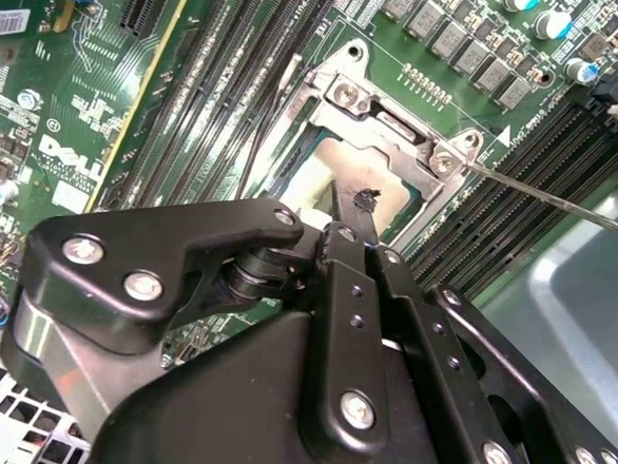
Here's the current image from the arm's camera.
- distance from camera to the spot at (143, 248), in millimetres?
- About 76 millimetres from the camera.
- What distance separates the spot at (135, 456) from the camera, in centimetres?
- 4.9 centimetres.
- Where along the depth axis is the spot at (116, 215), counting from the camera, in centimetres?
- Its depth is about 8.0 centimetres.
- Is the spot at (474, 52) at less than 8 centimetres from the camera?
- No.
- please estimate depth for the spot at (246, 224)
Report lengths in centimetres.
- It's 10.0 centimetres away.
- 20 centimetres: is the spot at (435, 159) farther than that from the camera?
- No.
